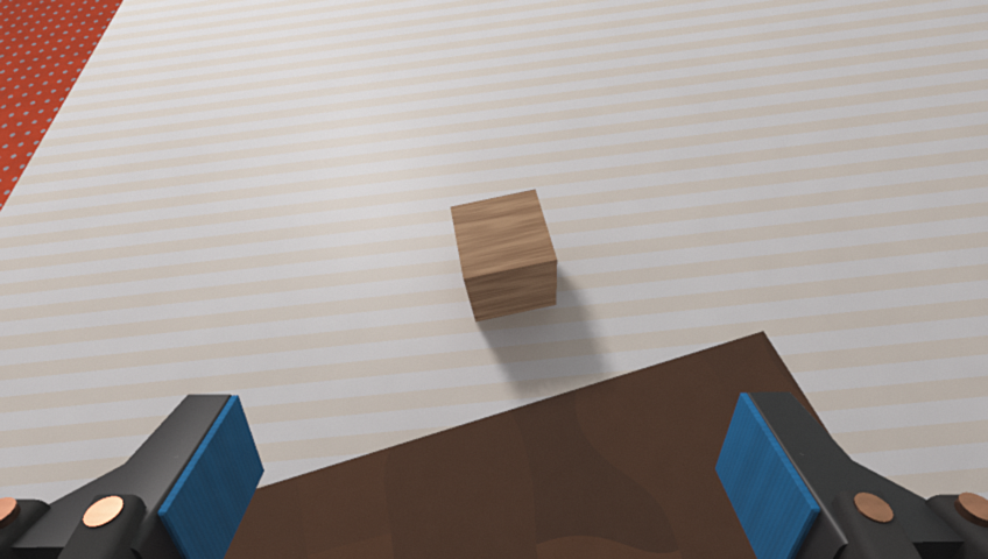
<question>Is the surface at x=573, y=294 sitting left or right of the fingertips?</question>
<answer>right</answer>
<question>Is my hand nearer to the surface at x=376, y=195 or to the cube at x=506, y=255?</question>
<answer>cube at x=506, y=255</answer>
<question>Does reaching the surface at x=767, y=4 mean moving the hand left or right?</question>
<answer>right</answer>
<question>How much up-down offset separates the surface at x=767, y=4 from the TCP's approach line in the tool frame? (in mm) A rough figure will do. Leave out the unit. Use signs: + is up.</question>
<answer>69</answer>
